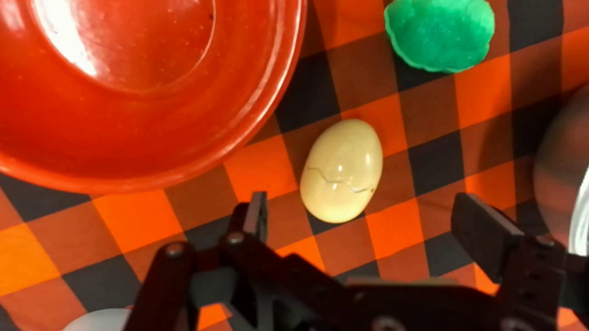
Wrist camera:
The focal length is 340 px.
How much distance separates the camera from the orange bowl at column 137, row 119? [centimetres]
18.6cm, roughly.
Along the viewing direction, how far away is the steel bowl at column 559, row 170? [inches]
Its depth is about 8.0in.
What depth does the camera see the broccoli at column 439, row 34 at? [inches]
Maybe 6.6in.
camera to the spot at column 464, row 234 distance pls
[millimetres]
Estimated at 150mm.
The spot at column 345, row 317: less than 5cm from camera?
No
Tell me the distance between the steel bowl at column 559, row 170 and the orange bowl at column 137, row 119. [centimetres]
It's about 24.8cm.
